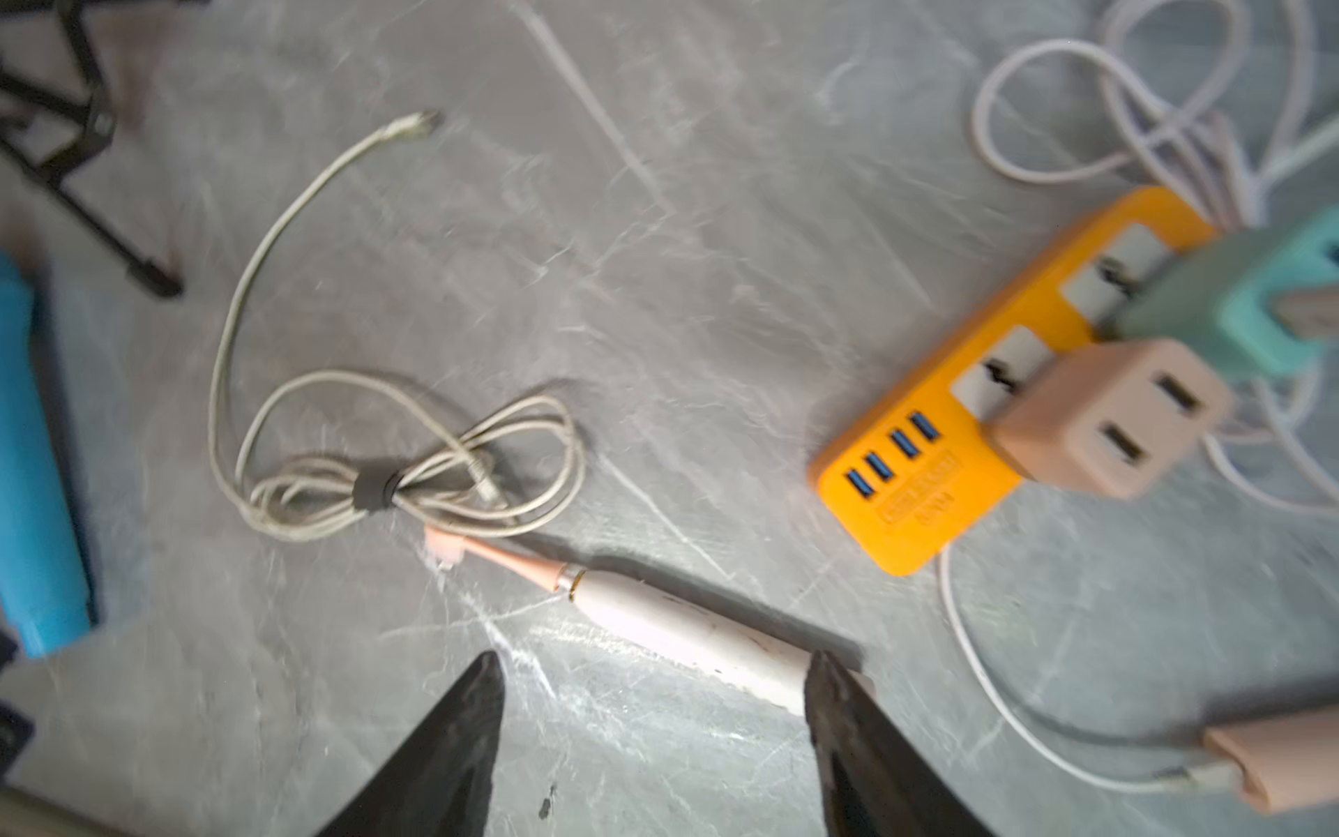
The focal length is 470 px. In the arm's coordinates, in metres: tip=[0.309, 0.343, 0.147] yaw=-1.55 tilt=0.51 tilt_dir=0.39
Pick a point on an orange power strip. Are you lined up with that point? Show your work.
Orange power strip: at (909, 478)
Going straight down, the gripper lands at: (712, 526)
Gap right in the picture ≈ 0.079 m
Gap up in the picture ≈ 0.026 m
Picture right, in the arm's axes = (cos(yaw), sin(yaw)) = (cos(-1.55), sin(-1.55)) = (0.021, -1.000)
Picture up, in the arm's axes = (-sin(yaw), cos(yaw)) = (1.000, 0.021)
Move = gap right × picture right + gap up × picture up = 0.079 × (0.021, -1.000) + 0.026 × (1.000, 0.021) = (0.028, -0.078) m
Goal = tip + move = (0.309, 0.343) + (0.028, -0.078) = (0.337, 0.265) m
Distance to move = √(0.028² + (-0.078)²) = 0.083 m
Lined up (within 0.02 m)? 0.083 ≥ 0.02, so no
